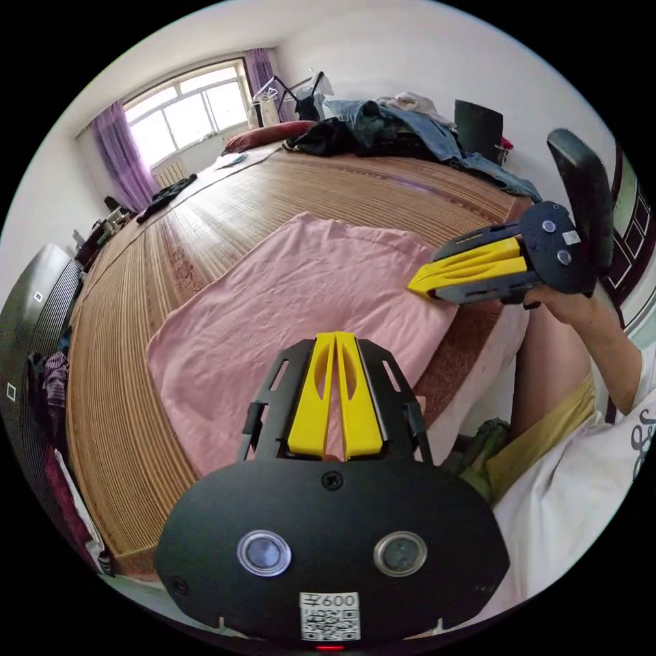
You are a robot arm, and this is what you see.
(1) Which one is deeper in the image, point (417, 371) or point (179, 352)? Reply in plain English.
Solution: When point (179, 352) and point (417, 371) are compared by camera distance, the farther is point (179, 352).
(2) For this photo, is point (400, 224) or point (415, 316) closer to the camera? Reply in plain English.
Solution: Between point (400, 224) and point (415, 316), the lens is nearest to point (415, 316).
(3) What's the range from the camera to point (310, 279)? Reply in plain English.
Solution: The camera is separated from point (310, 279) by 31.5 cm.
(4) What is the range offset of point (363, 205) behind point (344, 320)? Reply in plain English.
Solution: Compared with point (344, 320), point (363, 205) is farther from the lens by 18.7 cm.
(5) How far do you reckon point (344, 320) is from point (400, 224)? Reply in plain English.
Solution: The vector from point (344, 320) to point (400, 224) has a length of 31.1 cm.
